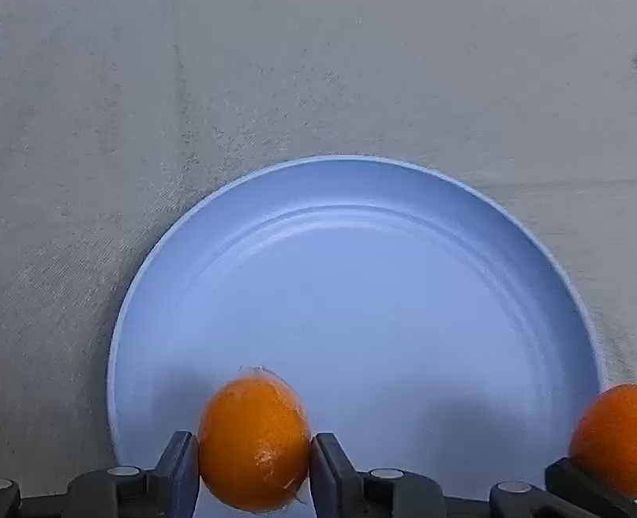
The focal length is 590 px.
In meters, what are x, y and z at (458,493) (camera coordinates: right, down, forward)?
(0.055, 0.089, 0.209)

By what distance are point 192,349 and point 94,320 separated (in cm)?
4.6

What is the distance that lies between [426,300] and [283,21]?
190mm

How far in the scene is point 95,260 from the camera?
0.241 metres

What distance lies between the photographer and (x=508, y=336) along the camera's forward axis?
241 millimetres

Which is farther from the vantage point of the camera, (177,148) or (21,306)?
(177,148)

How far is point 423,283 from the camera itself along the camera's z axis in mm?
248

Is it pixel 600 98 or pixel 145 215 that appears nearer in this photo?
pixel 145 215

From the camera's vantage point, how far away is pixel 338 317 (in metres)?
0.238

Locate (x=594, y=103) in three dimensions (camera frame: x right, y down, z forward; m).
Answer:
(0.175, -0.100, 0.332)

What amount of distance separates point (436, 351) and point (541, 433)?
0.184 ft

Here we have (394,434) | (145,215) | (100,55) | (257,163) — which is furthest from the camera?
(100,55)

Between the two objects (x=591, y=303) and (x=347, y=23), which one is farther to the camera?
(x=347, y=23)

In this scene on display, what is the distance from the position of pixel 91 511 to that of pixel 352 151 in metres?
0.233

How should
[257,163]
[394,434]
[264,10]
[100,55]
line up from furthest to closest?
[264,10] → [100,55] → [257,163] → [394,434]

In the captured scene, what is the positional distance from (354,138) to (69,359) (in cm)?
17.1

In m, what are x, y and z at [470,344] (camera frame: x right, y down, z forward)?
(0.064, 0.035, 0.239)

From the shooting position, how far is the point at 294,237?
0.248 meters

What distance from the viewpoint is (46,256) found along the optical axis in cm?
23.9

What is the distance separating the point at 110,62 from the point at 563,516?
30.6 centimetres

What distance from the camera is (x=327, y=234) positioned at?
0.252m

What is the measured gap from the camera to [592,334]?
229 millimetres

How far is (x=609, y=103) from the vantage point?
33.6 centimetres
